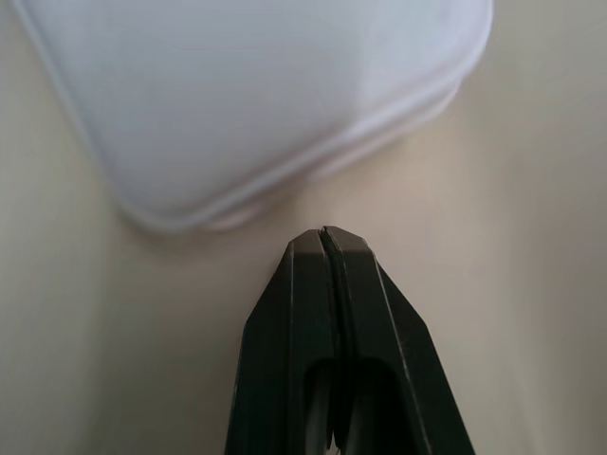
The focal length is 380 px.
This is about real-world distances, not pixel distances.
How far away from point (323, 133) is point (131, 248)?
2.02 inches

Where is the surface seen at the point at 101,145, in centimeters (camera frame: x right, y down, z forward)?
(-4.5, -1.9, 8.6)

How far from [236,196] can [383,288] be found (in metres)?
0.04

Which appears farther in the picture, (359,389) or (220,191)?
(220,191)

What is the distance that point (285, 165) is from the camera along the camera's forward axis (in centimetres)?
8.4

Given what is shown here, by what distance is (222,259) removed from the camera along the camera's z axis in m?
0.09

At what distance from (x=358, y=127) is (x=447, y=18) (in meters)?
0.03

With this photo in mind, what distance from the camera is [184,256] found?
8.5 cm

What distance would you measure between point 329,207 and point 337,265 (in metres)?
0.02

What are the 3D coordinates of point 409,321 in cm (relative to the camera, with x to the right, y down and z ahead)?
(1.9, 1.6, 6.2)

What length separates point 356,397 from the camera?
5.9 centimetres

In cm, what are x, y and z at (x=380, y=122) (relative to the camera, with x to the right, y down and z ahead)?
(1.9, -2.3, 8.3)

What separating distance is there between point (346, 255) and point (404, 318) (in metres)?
0.01

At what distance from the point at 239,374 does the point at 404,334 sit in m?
0.03

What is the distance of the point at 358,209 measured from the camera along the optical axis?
89mm

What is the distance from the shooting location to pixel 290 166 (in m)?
0.09

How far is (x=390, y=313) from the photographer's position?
62mm

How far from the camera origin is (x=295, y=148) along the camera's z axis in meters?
0.08

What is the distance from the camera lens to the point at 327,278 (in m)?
0.07

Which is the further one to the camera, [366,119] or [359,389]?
[366,119]
